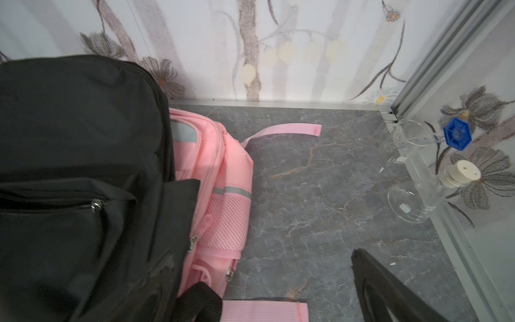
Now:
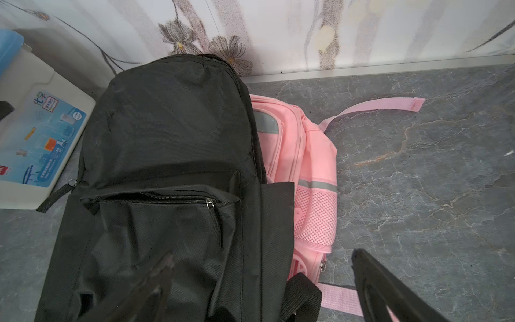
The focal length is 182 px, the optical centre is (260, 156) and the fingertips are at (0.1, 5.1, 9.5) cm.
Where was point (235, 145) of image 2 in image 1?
[143, 145]
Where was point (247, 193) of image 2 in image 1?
[147, 193]
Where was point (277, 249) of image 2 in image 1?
[169, 248]
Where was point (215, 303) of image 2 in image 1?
out of view
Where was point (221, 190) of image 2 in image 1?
[111, 185]
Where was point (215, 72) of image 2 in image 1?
[132, 77]
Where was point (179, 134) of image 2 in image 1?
[76, 133]
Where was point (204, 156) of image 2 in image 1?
[103, 157]
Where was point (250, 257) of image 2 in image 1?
[135, 263]
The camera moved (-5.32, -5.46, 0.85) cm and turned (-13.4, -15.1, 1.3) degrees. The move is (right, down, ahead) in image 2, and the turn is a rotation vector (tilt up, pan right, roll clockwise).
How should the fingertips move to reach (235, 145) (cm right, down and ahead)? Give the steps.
In image 1: (143, 145)
Lens distortion: small
Corrected for the turn = (143, 145) rotated by (13.4, 15.1, -1.3) degrees = (199, 107)
Parallax in y = 107 - 145 = -38 px
Pixels from centre = 107 - 156 = -49 px
Depth = (focal length * move down - pixels from centre * move ahead) / parallax = (182 * (-5.46) - (-49) * 0.85) / (-38) = (-993.72 - (-41.65)) / (-38) = -952.07 / (-38) = 25.1 cm
Right of the camera = (x - centre x) * depth / focal length = (235 - 260) * 25.1 / 182 = -3.4 cm
Down from the camera = (y - centre y) * depth / focal length = (145 - 156) * 25.1 / 182 = -1.5 cm
From the fingertips = (right, down, depth) - fingertips = (-3.4, -1.5, 25.1) - (0.1, 5.1, 9.5) = (-3.5, -6.6, 15.6) cm
Would closing now pinch that exact spot? no
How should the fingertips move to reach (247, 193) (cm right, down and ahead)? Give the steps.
In image 1: (147, 193)
Lens distortion: small
Corrected for the turn = (147, 193) rotated by (13.4, 15.1, -1.3) degrees = (207, 150)
Parallax in y = 150 - 193 = -43 px
Pixels from centre = 150 - 156 = -6 px
Depth = (focal length * move down - pixels from centre * move ahead) / parallax = (182 * (-5.46) - (-6) * 0.85) / (-43) = (-993.72 - (-5.1)) / (-43) = -988.62 / (-43) = 23.0 cm
Right of the camera: about -1.7 cm
Down from the camera: about 4.3 cm
From the fingertips = (right, down, depth) - fingertips = (-1.7, 4.3, 23.0) - (0.1, 5.1, 9.5) = (-1.8, -0.8, 13.5) cm
Would closing now pinch that exact spot? no
